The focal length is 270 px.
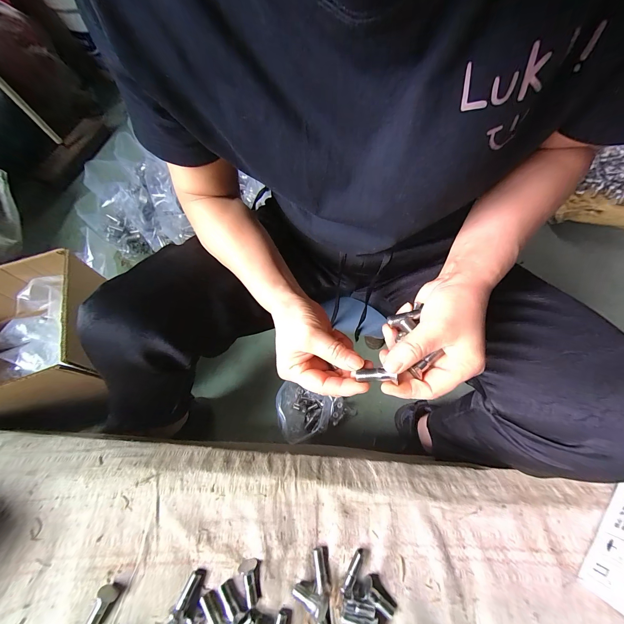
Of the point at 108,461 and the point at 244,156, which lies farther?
the point at 108,461

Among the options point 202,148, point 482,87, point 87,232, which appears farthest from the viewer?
point 87,232

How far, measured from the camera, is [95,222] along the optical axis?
26.43 inches

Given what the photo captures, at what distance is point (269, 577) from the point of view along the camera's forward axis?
283mm

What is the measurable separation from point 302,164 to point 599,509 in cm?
47.6

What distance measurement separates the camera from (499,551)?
0.946 feet

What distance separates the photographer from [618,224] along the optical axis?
31.36 inches

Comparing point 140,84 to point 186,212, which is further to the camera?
point 186,212

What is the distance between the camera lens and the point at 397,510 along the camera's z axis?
299 millimetres

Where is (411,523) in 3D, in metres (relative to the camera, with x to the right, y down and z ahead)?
(0.110, 0.234, 0.296)

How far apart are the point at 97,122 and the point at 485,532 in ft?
5.33

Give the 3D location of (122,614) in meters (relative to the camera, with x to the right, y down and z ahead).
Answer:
(-0.199, 0.318, 0.281)

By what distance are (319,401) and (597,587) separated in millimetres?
432

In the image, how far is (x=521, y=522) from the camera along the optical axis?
29.3 cm

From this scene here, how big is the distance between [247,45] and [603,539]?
1.790ft

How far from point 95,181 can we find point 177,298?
62.1 cm

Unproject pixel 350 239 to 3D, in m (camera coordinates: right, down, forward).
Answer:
(0.043, -0.081, 0.300)

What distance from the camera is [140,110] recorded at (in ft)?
0.79

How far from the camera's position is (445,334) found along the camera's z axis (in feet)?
0.68

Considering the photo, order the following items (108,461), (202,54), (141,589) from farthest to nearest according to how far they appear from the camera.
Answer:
(108,461), (141,589), (202,54)

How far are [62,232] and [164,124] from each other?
38.72 inches

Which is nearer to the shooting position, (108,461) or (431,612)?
(431,612)

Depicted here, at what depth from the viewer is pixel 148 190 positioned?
758 mm
